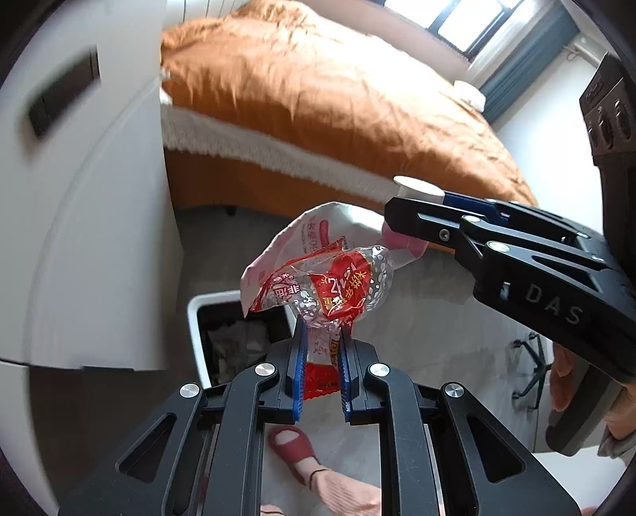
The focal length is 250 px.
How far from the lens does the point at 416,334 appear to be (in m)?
0.926

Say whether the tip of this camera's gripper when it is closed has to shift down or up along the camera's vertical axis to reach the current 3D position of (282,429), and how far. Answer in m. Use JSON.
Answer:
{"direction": "down", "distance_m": 0.452}

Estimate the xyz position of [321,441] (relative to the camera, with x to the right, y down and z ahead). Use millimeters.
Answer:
(10, 566, 639)

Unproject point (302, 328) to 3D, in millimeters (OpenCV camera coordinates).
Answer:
(-7, 26, 101)

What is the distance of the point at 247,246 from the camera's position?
81.5 centimetres

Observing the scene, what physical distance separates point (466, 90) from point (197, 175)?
1.950 m

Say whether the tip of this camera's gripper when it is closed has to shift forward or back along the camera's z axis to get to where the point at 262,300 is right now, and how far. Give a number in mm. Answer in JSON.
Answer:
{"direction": "back", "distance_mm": 23}

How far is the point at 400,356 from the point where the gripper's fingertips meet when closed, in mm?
855

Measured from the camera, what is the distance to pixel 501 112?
1.498m

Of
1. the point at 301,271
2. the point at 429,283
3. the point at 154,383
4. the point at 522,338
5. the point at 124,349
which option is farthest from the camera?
the point at 522,338

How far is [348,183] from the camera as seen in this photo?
0.584m

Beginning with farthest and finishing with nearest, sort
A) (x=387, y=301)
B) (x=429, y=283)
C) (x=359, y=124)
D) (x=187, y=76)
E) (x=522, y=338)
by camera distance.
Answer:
(x=522, y=338) > (x=429, y=283) > (x=387, y=301) > (x=359, y=124) > (x=187, y=76)

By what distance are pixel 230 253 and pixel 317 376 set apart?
739mm

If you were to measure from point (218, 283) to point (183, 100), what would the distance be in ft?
1.790

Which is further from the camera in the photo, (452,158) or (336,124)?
(452,158)

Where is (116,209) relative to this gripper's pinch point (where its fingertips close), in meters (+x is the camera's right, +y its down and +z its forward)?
(-0.223, -0.097, 0.066)

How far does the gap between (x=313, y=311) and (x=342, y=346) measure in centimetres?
1.9

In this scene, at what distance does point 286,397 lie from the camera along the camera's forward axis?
2.72 inches

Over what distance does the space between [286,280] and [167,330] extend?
545 millimetres

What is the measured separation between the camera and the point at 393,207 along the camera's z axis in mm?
117

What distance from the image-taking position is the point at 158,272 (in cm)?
39.7

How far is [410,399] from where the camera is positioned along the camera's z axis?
0.201 ft

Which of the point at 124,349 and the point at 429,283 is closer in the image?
the point at 124,349

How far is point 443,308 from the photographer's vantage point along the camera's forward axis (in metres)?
1.039

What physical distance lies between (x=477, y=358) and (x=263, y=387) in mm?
1341

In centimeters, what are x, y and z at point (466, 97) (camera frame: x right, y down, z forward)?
(109.3, -125.4, 123.6)

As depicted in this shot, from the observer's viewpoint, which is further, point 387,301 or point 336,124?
point 387,301
